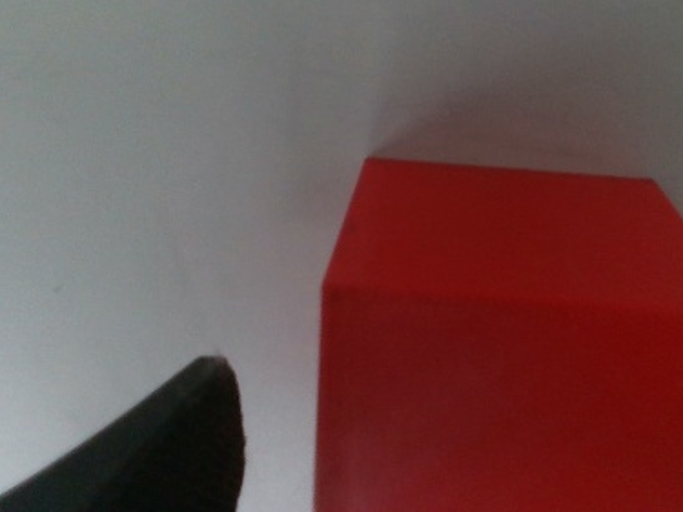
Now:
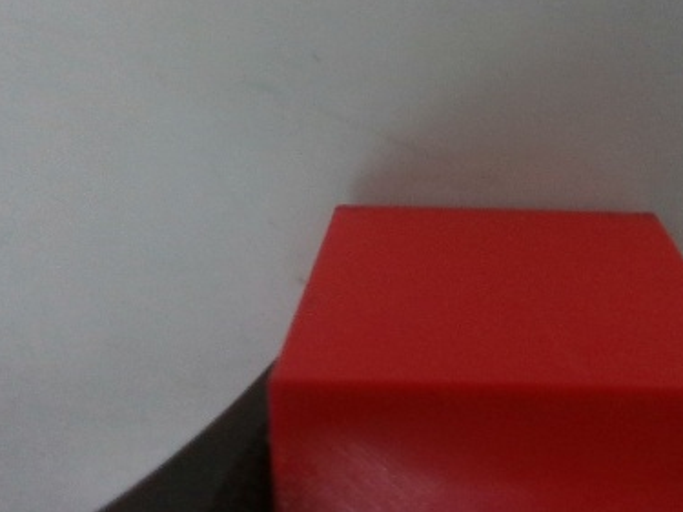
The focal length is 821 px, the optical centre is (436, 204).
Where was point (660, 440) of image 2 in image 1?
moved
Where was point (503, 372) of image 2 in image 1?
moved
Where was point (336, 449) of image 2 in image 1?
moved
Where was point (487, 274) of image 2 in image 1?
moved
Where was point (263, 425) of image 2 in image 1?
on the gripper
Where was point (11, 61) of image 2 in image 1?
out of view
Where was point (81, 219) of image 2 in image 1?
out of view
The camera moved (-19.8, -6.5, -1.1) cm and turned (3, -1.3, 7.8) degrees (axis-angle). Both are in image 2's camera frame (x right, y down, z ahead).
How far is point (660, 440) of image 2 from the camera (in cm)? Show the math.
Match in image 1: it moved, so can't triangulate
Estimated depth ≈ 8.6 cm
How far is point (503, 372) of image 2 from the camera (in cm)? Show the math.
Match in image 1: it moved, so can't triangulate
Estimated depth ≈ 8.5 cm
